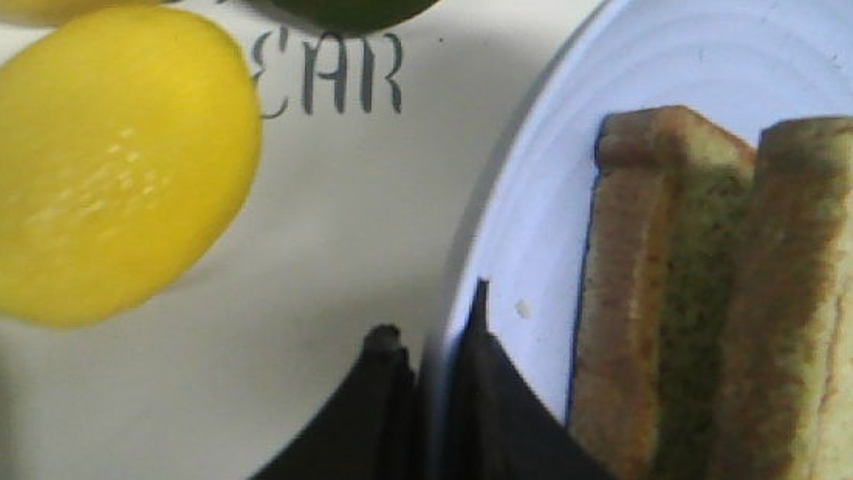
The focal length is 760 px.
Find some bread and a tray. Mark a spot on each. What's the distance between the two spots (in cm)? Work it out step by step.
Bread: at (672, 191), depth ≈ 16.2 cm
Tray: at (90, 438), depth ≈ 18.4 cm
Offset in the image plane ≈ 14.6 cm
Depth offset = 18.4 - 16.2 = 2.2 cm
Total distance = √(offset in the image plane² + depth offset²) = √(14.6² + 2.2²) = 14.8 cm
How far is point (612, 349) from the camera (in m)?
0.162
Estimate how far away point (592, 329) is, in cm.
16.8
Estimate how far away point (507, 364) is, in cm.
10.6
